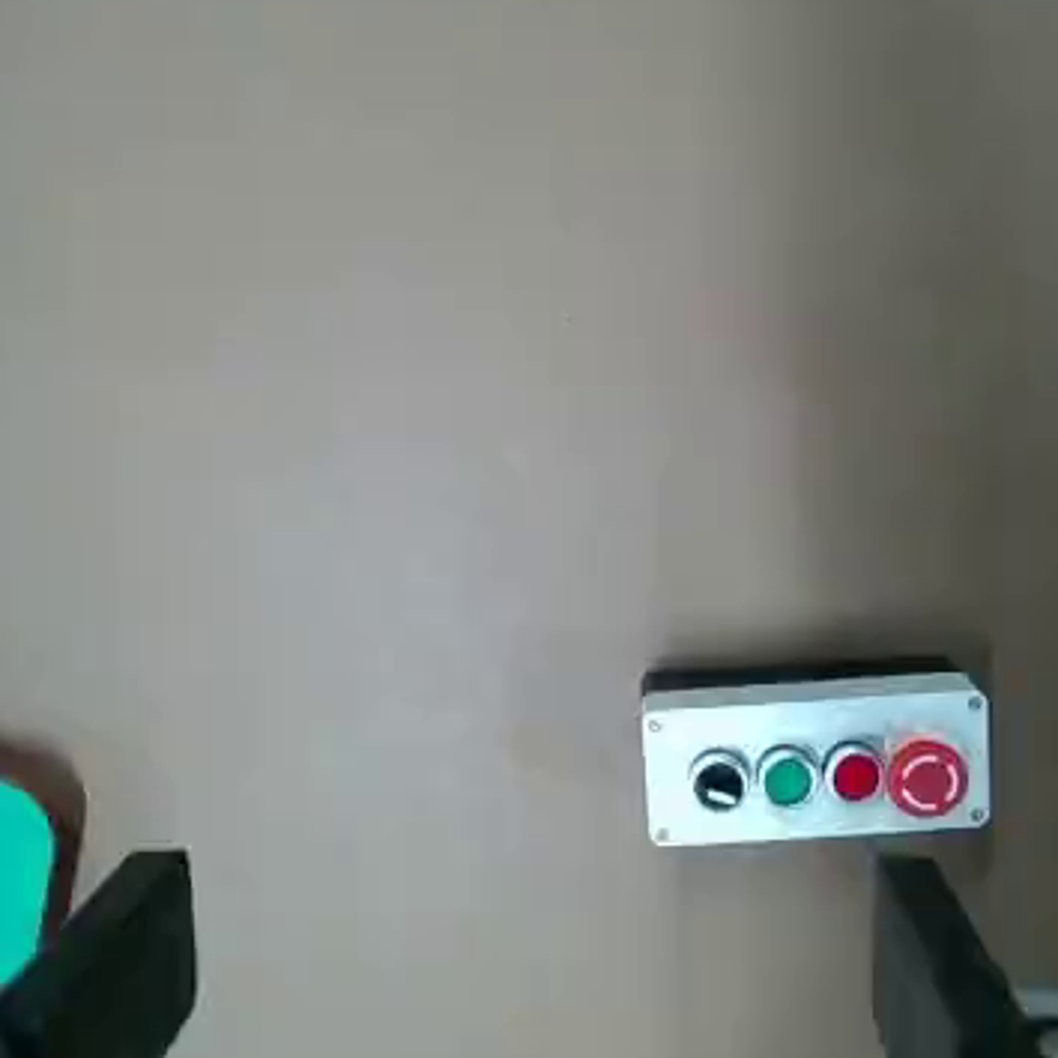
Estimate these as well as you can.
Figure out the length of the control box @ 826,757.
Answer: close to 16.9 cm
